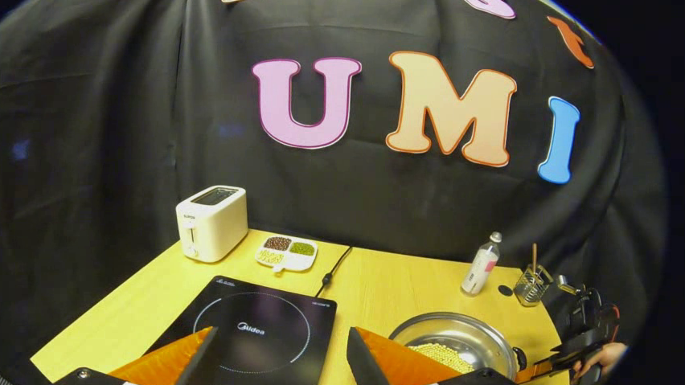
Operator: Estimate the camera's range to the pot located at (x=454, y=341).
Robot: 0.385 m
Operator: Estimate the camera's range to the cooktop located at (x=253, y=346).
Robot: 0.305 m
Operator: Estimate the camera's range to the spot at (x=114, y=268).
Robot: 0.535 m
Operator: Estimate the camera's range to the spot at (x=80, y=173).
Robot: 0.412 m
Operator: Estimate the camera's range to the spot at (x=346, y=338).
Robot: 0.398 m
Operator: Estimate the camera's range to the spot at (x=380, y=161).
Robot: 0.659 m
